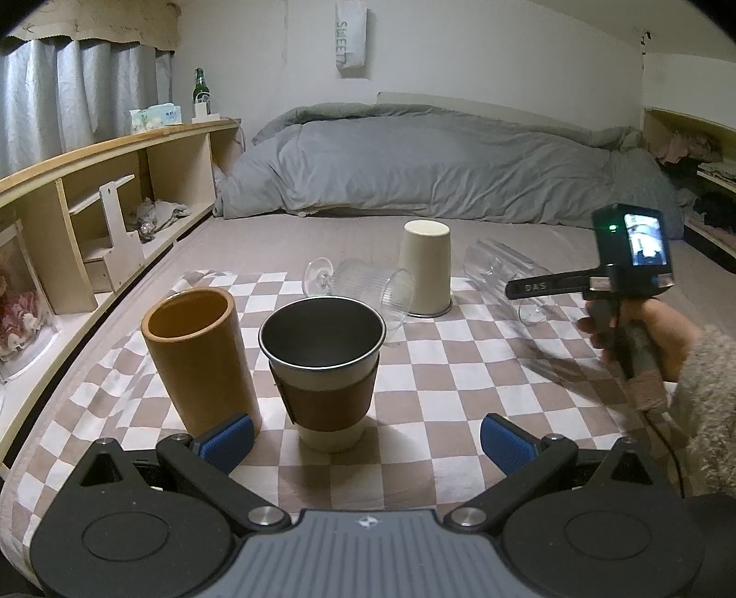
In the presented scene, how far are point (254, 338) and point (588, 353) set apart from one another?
39.7 cm

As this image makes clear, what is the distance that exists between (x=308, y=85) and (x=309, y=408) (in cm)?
133.8

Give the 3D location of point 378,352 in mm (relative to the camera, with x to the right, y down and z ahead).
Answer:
(6, 12, 216)

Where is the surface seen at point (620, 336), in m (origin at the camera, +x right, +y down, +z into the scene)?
(0.229, 0.002, 0.251)

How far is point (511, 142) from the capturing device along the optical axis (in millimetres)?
1051

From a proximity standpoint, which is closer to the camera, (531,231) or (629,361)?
(629,361)

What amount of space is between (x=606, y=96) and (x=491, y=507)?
186.4cm

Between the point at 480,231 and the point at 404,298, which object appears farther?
the point at 480,231

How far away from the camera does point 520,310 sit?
16.89 inches

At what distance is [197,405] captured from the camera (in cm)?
21.4

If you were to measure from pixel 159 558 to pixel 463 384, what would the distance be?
1.013 feet

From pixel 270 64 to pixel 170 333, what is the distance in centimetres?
132.4

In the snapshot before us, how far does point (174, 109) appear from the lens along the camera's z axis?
75.2 centimetres

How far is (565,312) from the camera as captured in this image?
16.75 inches

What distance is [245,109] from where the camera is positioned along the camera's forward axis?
3.584 ft

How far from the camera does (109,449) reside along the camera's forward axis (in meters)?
0.074

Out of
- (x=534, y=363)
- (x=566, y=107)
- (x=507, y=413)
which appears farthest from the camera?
(x=566, y=107)

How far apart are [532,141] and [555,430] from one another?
1226mm

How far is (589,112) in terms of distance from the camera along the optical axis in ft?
3.564

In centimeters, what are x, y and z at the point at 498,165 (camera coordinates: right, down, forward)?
(43.6, -56.6, 99.4)

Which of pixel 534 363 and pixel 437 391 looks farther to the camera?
pixel 534 363

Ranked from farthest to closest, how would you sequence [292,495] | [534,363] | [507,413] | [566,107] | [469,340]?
[566,107] → [469,340] → [534,363] → [507,413] → [292,495]

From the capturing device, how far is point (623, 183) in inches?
40.05
